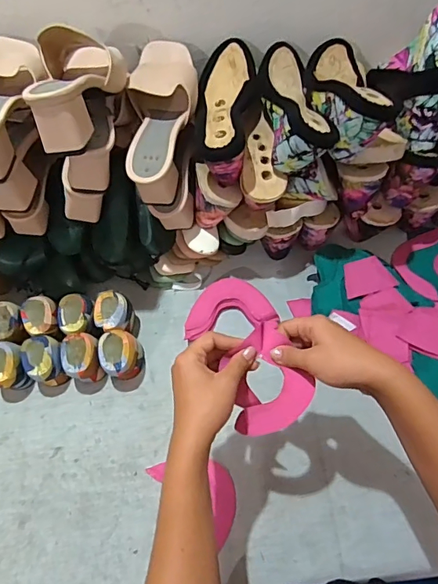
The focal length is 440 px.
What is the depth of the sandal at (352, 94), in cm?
58.6
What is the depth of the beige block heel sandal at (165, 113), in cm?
59.0
